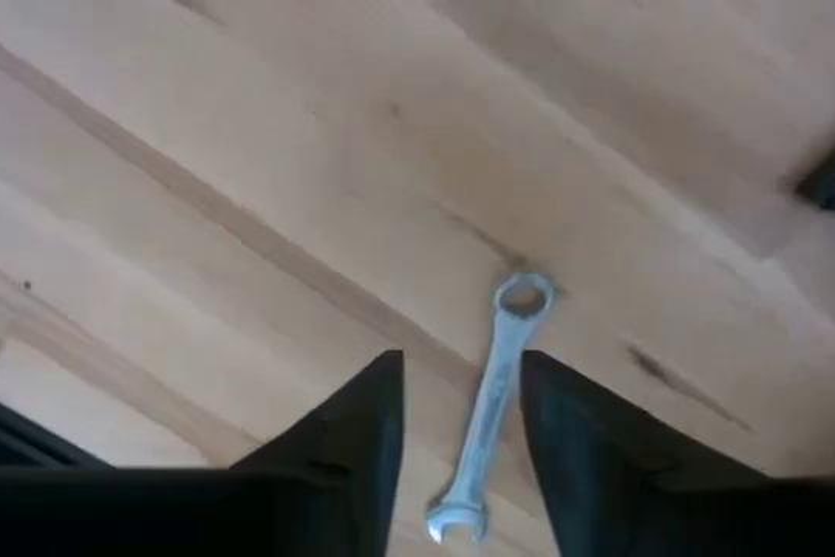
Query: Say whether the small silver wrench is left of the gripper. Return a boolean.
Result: False
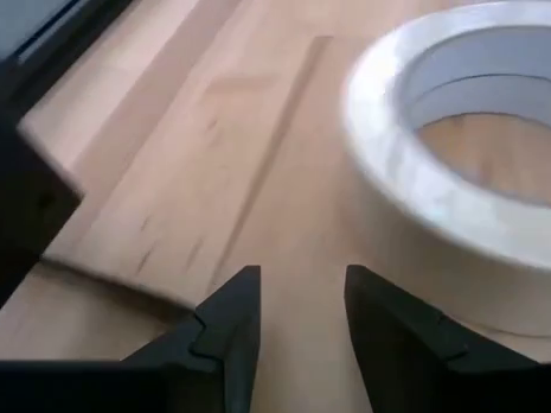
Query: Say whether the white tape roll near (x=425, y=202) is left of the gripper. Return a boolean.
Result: False
